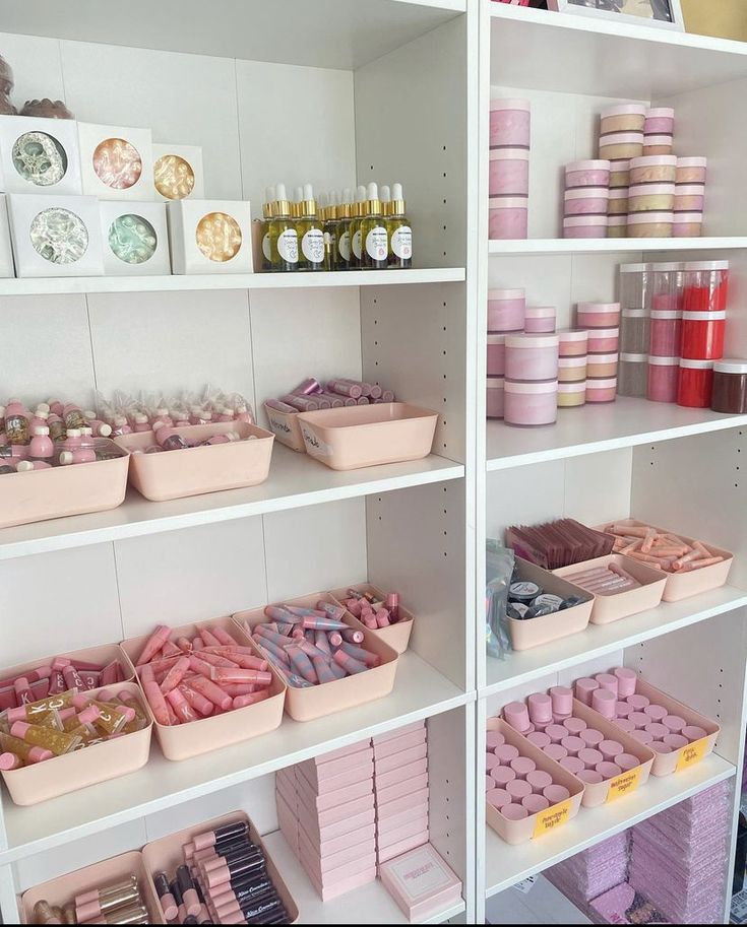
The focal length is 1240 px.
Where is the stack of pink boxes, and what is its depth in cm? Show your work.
Location: (330, 817)
Opposite edges: (326, 754), (336, 895)
Apparent span = sqrt((336 - 326)**2 + (895 - 754)**2) = 141 px
True span ~ 18.2 cm
Distance from the camera = focal length * true span / apparent span = 1240 * 18.2 / 141 = 160.1 cm
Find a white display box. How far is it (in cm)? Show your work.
Location: (56, 236)
Opposite edges: (8, 213), (103, 258)
Apparent span = sqrt((103 - 8)**2 + (258 - 213)**2) = 105 px
True span ~ 10.6 cm
Distance from the camera = focal length * true span / apparent span = 1240 * 10.6 / 105 = 125.2 cm
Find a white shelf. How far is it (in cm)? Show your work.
Location: (597, 824)
Opposite edges: (487, 875), (731, 764)
Apparent span = sqrt((731 - 487)**2 + (875 - 764)**2) = 268 px
True span ~ 37.0 cm
Distance from the camera = focal length * true span / apparent span = 1240 * 37.0 / 268 = 171.2 cm
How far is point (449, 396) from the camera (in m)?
1.47
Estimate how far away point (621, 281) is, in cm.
186.9
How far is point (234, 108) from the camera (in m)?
1.52
